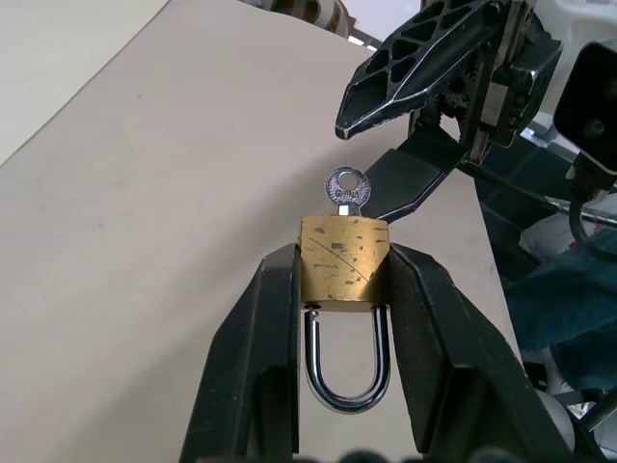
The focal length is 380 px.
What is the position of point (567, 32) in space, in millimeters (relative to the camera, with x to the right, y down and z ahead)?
(102, -80, 149)

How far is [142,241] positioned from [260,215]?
80mm

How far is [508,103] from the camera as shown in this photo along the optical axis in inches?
5.98

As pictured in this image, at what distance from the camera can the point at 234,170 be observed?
29.5 centimetres

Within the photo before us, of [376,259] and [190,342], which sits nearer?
[376,259]

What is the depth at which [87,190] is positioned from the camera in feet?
0.810

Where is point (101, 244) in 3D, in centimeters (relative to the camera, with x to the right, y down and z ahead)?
(-12.3, 0.7, 22.5)

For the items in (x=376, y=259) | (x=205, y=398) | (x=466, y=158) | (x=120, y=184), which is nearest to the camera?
(x=205, y=398)

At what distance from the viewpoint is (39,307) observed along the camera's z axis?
194mm

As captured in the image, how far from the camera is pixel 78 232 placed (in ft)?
0.744

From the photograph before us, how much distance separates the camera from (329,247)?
0.330 ft

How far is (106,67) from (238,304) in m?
0.345

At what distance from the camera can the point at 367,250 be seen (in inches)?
3.97

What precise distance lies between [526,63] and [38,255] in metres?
0.257

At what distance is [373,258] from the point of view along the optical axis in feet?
0.328

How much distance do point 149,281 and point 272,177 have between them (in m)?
0.126

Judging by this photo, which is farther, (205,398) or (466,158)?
(466,158)

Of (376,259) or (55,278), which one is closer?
(376,259)

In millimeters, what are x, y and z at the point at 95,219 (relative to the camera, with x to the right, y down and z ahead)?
(-133, -8, 235)

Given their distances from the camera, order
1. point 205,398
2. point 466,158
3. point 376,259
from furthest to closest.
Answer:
point 466,158 → point 376,259 → point 205,398

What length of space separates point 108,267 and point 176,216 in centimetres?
5.4

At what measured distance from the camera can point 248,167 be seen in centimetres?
30.1

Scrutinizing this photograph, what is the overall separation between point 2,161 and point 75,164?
0.040 metres
